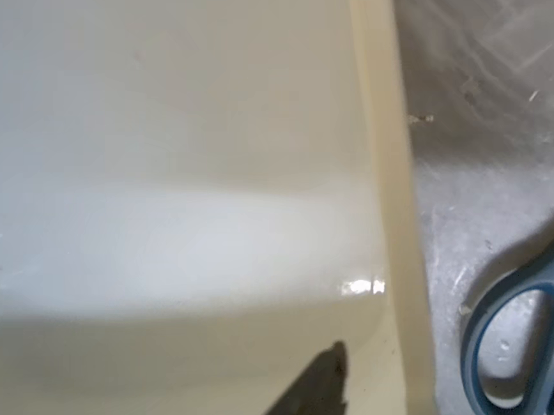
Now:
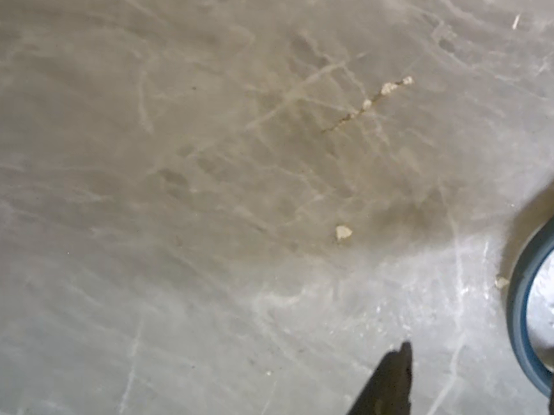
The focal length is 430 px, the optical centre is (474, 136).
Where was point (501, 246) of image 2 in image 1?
[473, 279]
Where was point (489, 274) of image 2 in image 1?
[456, 300]
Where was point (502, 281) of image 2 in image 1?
[465, 309]
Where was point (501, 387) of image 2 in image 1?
[440, 401]
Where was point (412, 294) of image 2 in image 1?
[383, 296]
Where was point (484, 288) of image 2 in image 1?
[448, 312]
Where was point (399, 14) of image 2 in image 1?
[437, 62]
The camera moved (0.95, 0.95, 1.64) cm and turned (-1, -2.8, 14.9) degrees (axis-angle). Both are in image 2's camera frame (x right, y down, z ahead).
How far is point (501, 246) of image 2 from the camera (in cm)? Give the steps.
Match in image 1: (473, 279)
Lens distortion: small, but non-square pixels can throw off triangulation
Depth by eye: about 12.9 cm
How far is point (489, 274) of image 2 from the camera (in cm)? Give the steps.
Match in image 1: (456, 300)
Lens distortion: small, but non-square pixels can throw off triangulation
Depth by eye: about 13.0 cm
